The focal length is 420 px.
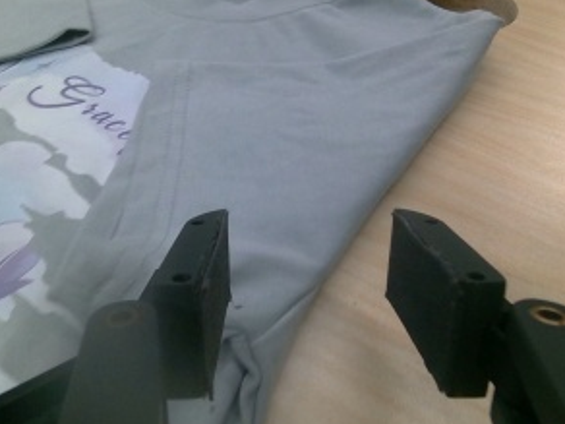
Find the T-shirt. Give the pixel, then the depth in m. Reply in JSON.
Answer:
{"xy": [291, 109], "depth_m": 0.184}

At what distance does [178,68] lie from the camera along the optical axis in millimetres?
205

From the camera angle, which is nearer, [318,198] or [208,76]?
[318,198]

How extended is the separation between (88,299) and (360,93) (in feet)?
0.444

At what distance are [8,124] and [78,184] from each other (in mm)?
52

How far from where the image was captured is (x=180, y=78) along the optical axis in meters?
0.201

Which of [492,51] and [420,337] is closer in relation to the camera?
[420,337]

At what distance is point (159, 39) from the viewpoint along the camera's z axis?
221 millimetres

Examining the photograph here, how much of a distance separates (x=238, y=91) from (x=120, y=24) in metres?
0.092

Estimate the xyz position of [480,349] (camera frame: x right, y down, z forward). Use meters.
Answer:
(0.035, 0.024, 0.074)

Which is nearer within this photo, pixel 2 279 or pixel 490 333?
pixel 490 333

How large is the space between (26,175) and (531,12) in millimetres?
264

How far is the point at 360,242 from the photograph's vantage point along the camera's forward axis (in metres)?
0.150

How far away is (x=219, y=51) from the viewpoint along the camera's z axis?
214mm

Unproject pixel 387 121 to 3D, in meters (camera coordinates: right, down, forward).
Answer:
(0.042, -0.036, 0.170)

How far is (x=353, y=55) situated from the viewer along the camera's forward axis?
0.206 m

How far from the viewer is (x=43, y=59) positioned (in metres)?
0.213

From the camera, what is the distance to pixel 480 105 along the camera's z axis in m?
0.190
